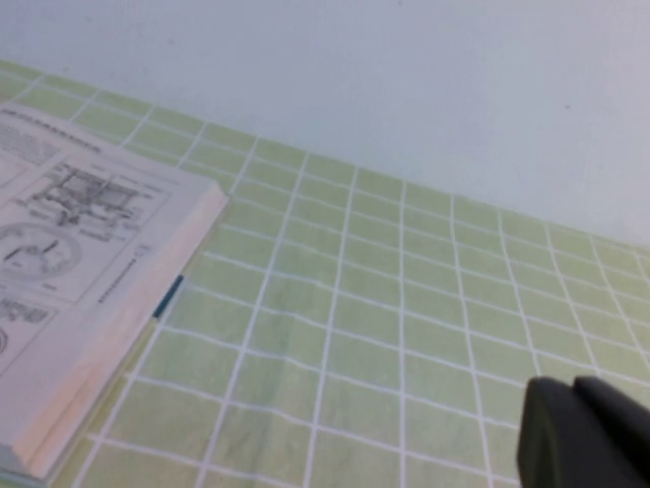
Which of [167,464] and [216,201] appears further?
[216,201]

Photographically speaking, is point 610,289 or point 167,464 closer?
point 167,464

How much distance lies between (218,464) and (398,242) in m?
0.263

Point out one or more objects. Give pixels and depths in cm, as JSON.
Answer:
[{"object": "book", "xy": [81, 263], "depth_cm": 34.5}]

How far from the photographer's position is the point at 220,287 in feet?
1.267

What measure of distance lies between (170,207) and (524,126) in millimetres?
328

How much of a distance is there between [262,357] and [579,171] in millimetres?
385

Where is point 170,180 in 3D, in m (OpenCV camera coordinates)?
(-0.110, -0.056, 0.445)

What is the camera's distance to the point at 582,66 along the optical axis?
0.519 metres

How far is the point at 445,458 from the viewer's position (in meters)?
0.327

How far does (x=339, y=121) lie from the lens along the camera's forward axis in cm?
57.0

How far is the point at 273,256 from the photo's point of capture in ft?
1.410

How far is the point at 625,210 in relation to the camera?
602 millimetres

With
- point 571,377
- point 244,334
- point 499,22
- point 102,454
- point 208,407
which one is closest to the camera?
point 102,454

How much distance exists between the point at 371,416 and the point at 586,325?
0.747 ft

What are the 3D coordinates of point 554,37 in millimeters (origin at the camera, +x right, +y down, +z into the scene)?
(188, -180, 507)

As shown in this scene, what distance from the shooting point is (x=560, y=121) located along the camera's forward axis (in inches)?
21.70

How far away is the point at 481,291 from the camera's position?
1.551 ft
